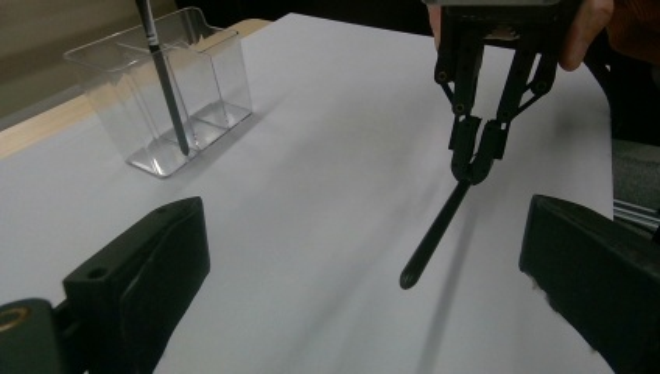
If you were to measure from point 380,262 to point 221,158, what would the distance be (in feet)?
0.579

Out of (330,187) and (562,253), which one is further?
(330,187)

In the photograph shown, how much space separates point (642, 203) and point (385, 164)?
123.8 cm

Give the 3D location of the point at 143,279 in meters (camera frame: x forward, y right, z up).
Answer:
(0.064, -0.036, -0.018)

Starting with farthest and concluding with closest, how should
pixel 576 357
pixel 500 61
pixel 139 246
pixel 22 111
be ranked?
pixel 22 111
pixel 500 61
pixel 576 357
pixel 139 246

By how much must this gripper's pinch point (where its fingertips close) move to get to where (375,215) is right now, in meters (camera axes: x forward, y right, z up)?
(0.147, 0.025, -0.014)

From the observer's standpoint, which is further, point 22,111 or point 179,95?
point 22,111

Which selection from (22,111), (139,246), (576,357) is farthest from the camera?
(22,111)

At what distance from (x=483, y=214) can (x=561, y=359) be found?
0.107 m

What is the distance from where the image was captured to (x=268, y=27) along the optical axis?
56.0 centimetres

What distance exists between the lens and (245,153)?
317 millimetres

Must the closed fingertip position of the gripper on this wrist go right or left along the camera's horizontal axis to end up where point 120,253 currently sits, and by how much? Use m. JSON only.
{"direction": "left", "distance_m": 0.049}

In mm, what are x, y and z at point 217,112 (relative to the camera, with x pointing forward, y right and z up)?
(317, -107, 70)

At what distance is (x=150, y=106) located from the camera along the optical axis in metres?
0.255

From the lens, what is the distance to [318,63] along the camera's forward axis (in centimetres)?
45.9

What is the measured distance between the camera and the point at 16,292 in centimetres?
21.6

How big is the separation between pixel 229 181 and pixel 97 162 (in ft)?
0.432

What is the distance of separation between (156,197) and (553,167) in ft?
1.128

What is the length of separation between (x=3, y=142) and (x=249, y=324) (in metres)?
0.380

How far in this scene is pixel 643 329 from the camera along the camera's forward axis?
0.061 meters

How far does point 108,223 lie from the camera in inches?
10.13

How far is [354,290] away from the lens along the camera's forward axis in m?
0.215

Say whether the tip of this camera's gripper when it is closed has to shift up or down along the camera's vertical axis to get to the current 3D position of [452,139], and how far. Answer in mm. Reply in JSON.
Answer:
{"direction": "up", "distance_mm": 38}

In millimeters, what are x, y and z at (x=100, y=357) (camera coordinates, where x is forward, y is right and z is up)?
(59, -40, -30)

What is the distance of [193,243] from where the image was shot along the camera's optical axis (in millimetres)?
85

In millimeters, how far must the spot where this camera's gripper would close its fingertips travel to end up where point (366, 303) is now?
116

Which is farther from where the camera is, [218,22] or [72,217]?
[218,22]
